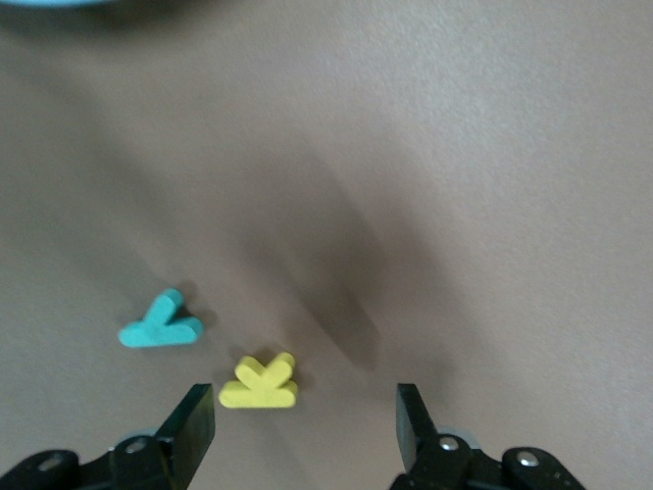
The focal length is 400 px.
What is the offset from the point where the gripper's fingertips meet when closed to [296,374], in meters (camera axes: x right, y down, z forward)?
(-0.004, -0.007, 0.010)

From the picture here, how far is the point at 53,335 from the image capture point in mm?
181

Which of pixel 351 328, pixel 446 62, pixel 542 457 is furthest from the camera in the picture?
pixel 351 328

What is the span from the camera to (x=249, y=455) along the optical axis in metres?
0.187

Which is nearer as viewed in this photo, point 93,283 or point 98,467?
point 98,467

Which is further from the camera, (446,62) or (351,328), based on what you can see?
(351,328)

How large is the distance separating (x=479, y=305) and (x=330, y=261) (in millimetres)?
62

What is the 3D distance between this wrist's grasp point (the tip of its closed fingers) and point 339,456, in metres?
0.041

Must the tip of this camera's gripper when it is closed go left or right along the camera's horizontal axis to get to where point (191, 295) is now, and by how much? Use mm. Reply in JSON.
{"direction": "left", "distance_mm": 49}

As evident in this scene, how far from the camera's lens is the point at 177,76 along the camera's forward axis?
0.478 ft

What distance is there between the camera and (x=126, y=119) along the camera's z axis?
15.2cm

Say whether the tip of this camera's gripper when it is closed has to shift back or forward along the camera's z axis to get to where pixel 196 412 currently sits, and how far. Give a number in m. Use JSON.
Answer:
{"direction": "back", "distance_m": 0.030}

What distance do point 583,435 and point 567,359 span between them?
3.7cm

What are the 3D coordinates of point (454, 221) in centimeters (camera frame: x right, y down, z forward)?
(4.8, -1.1, 15.0)

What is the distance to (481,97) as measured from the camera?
139 mm

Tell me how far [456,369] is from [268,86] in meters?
0.135

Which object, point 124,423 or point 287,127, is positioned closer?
point 287,127

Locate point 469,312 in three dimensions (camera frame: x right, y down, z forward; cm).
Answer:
(5.6, 2.6, 15.9)

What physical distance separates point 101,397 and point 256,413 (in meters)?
0.076

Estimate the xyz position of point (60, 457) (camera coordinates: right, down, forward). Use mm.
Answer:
(-70, 54, 102)

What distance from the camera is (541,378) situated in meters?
0.163

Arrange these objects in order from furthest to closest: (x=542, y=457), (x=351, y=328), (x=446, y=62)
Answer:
(x=351, y=328) → (x=446, y=62) → (x=542, y=457)

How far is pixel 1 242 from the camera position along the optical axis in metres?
0.172

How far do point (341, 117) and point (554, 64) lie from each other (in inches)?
2.94

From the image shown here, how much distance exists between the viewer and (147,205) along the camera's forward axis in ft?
0.527

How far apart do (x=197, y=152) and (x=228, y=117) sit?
0.060 ft

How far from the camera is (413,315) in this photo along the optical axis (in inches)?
6.36
